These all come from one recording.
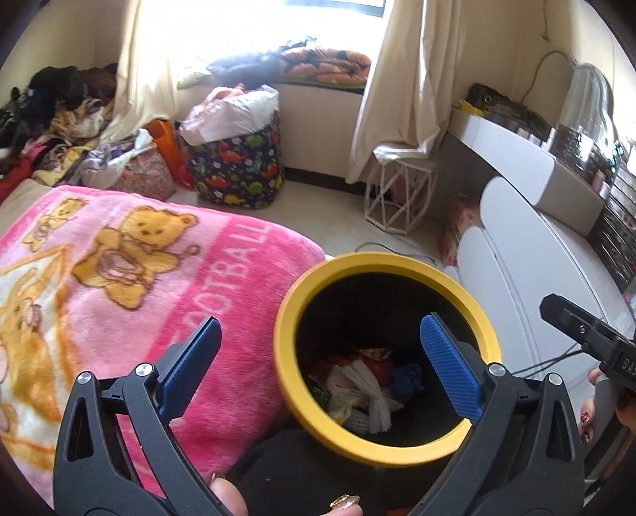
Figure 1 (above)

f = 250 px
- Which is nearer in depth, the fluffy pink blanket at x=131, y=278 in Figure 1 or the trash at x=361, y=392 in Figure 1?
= fluffy pink blanket
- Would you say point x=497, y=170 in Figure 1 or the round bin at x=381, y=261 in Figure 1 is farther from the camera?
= point x=497, y=170 in Figure 1
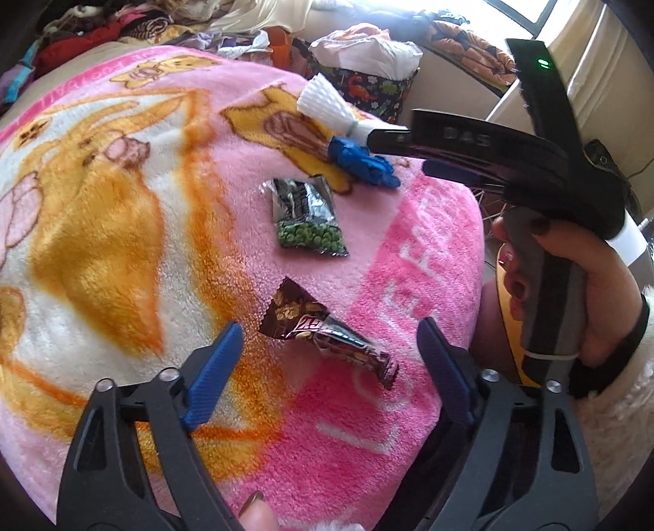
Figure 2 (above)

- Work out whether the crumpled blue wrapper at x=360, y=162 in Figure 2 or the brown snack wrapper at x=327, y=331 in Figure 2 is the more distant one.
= crumpled blue wrapper
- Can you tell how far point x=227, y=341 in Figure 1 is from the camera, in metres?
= 0.238
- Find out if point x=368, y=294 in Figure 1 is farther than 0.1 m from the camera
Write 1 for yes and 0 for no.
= 1
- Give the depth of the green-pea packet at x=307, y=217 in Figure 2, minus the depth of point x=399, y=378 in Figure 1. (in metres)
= -0.193
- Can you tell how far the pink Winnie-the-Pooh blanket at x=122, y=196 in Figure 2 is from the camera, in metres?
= 0.131
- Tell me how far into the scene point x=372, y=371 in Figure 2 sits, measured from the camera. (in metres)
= 0.138
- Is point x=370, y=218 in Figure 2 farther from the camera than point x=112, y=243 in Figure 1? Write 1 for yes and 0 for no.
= 0
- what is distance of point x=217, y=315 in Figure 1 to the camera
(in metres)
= 0.260
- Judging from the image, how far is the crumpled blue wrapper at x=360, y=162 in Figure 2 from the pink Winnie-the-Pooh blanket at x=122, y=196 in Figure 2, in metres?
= 0.206
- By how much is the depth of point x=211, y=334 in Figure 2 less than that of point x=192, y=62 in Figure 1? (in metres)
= 1.151
